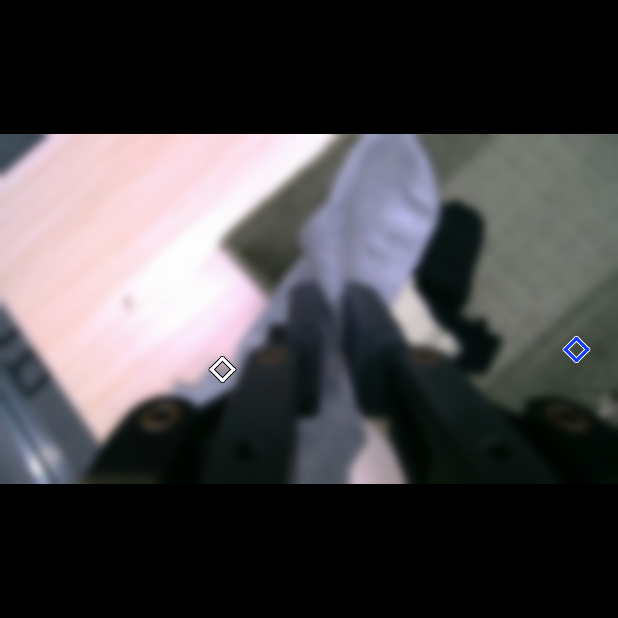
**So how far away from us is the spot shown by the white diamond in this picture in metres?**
0.32m.

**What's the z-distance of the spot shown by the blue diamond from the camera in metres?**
0.29m.

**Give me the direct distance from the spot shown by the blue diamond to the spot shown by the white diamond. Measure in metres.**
0.33m.

